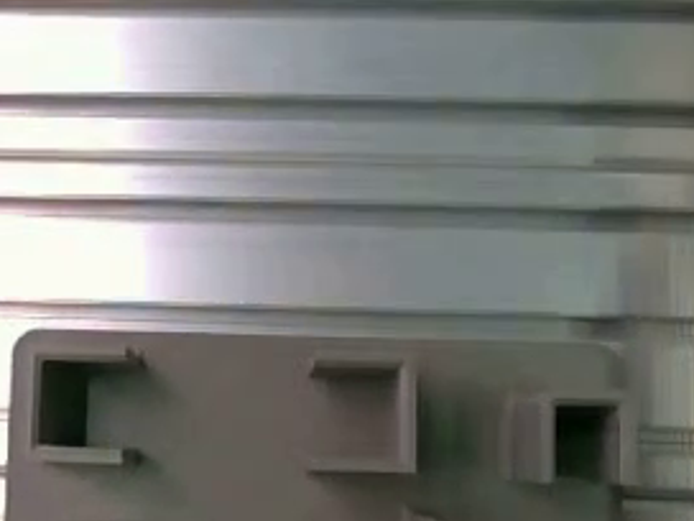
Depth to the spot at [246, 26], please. 0.386m.
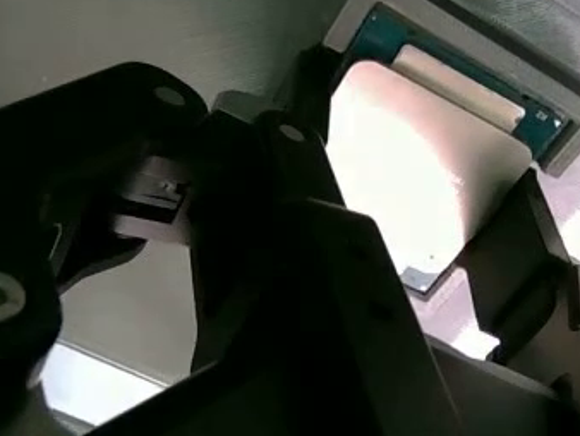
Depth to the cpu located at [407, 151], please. 0.138m.
